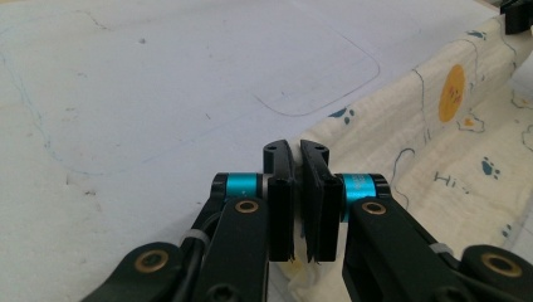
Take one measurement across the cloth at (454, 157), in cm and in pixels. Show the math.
Real size ≈ 12.3 cm
Edges: (405, 76), (505, 240)
Apparent size = √((505 − 405)² + (240 − 76)²) = 192 px
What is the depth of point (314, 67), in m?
0.251
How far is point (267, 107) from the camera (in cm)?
20.8
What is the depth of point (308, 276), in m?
0.110
